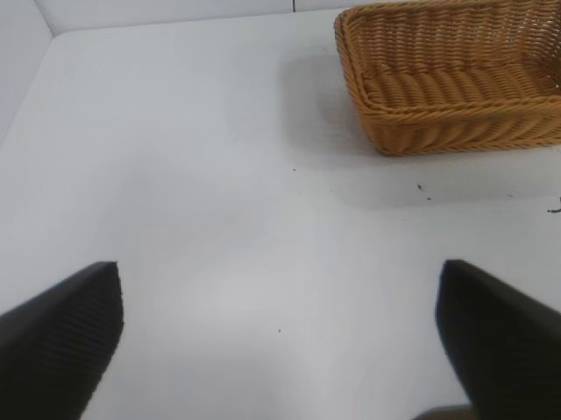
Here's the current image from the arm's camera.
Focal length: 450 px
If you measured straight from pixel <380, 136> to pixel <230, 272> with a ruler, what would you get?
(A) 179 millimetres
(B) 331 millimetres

(A) 179 millimetres

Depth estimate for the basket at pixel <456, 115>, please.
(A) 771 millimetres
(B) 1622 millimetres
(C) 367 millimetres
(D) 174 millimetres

(C) 367 millimetres

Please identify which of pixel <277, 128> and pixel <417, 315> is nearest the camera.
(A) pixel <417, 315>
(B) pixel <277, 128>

(A) pixel <417, 315>

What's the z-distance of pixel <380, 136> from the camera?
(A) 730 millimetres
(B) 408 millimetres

(B) 408 millimetres

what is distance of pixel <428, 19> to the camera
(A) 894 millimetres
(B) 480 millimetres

(B) 480 millimetres

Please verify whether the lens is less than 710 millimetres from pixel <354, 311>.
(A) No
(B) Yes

(B) Yes

